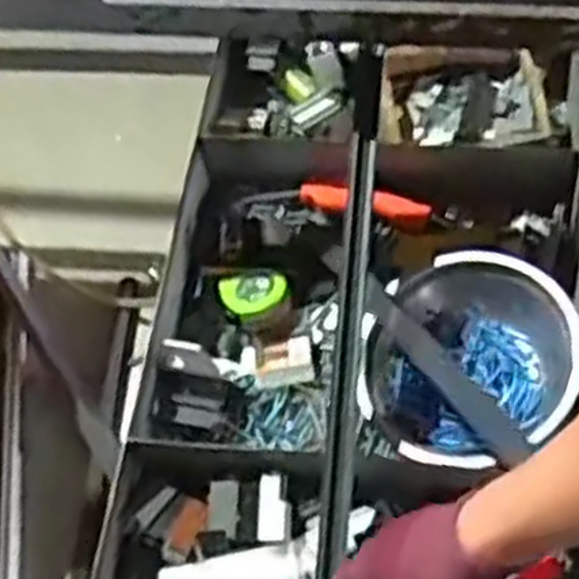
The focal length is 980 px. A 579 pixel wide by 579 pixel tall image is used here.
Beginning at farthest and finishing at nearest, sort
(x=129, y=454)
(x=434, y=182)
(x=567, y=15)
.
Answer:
(x=434, y=182) > (x=129, y=454) > (x=567, y=15)

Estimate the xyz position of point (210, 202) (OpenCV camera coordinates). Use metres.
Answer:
(-0.084, -0.093, 1.061)

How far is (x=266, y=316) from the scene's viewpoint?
99.9 cm

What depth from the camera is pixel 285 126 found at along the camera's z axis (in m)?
1.097

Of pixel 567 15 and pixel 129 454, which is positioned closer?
pixel 567 15

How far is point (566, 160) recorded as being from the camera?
3.180 feet

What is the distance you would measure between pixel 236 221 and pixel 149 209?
67.2 centimetres

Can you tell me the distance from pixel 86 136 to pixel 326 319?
927 mm

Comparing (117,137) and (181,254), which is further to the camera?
(117,137)

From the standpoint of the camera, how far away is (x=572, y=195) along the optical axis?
984 millimetres

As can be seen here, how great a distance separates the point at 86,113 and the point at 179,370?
0.925m

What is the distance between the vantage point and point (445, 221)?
1.027 meters

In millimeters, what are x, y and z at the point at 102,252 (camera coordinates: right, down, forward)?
(-313, -62, 1676)

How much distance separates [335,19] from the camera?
83.0 centimetres

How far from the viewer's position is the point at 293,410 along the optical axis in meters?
0.944

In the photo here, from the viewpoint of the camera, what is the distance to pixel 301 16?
837mm

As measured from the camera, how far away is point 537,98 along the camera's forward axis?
102.9 centimetres

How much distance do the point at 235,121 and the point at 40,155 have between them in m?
0.804

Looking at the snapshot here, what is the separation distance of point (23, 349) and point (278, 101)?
0.642m

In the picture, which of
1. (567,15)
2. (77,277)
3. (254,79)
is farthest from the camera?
(77,277)

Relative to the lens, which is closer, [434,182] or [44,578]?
[434,182]

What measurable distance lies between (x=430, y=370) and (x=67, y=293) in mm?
899

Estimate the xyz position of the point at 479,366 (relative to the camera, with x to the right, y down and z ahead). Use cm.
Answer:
(18.1, 7.4, 92.2)
